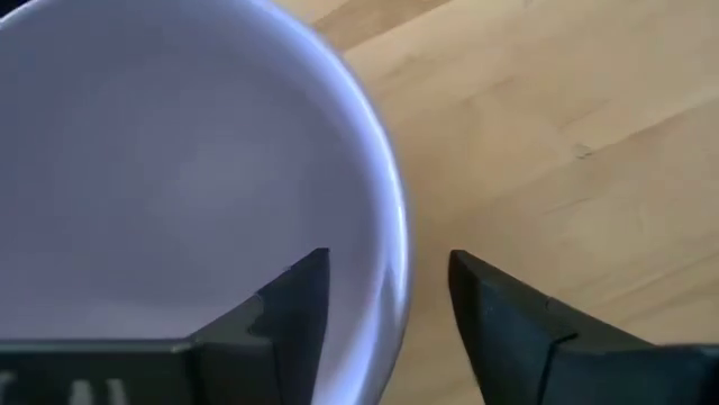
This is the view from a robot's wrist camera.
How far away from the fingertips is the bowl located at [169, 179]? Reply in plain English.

9.5 cm in a straight line.

